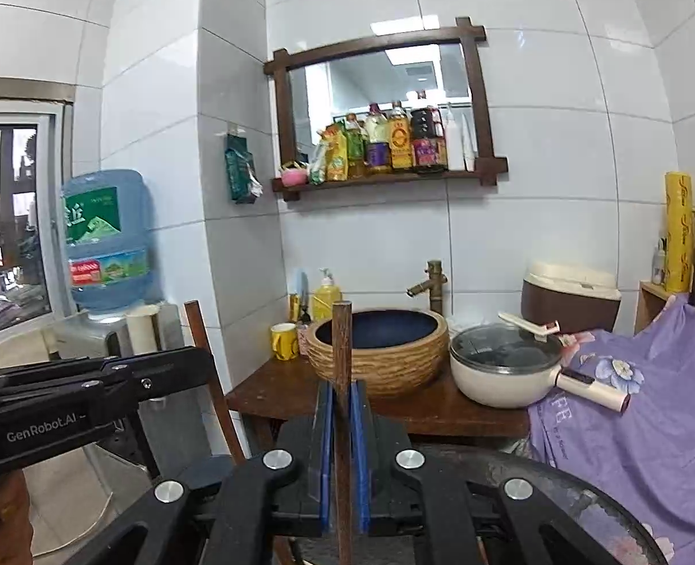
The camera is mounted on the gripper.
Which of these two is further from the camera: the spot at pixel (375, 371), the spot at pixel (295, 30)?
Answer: The spot at pixel (295, 30).
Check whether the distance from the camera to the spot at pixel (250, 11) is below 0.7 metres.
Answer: No.
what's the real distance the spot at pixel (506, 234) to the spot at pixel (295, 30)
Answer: Approximately 1.072 metres.
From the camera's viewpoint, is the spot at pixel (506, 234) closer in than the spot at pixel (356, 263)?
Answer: Yes.
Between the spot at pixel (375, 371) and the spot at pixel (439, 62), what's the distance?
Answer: Approximately 0.985 metres.
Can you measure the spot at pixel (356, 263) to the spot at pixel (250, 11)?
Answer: Approximately 1.057 metres.
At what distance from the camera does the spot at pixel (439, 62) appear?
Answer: Approximately 0.979 metres.
